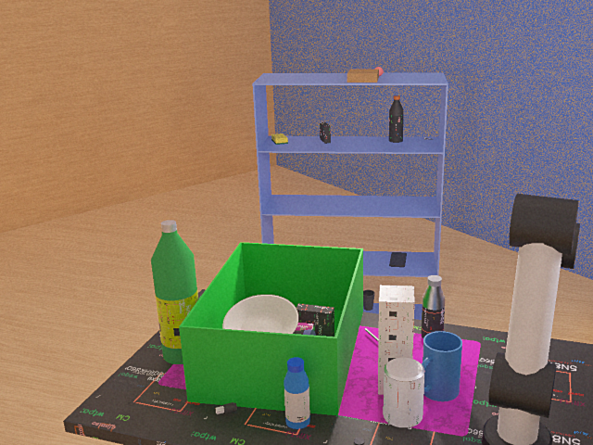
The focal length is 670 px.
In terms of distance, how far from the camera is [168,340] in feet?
4.704

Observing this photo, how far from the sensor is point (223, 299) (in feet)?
4.942

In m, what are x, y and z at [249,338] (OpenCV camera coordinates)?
(-0.086, 0.216, 1.241)

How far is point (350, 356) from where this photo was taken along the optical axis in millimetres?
1418

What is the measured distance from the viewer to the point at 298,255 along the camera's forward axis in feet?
5.253

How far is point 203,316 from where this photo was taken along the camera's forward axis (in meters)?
1.380

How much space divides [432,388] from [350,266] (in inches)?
15.49

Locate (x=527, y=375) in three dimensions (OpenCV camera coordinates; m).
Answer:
(0.377, 0.250, 1.068)

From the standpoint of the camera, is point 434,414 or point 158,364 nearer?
point 434,414

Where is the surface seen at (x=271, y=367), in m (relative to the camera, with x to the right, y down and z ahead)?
(-0.046, 0.272, 1.255)

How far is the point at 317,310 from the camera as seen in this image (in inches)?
58.69

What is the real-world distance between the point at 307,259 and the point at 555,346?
0.599 metres

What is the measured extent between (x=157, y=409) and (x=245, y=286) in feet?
1.418

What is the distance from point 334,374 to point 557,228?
480mm

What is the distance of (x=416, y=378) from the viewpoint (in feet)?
3.879

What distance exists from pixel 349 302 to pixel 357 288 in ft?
0.403

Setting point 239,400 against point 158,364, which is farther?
point 158,364

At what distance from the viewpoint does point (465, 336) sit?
1505 millimetres

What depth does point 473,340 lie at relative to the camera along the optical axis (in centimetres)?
148.5

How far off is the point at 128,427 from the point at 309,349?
1.216 feet
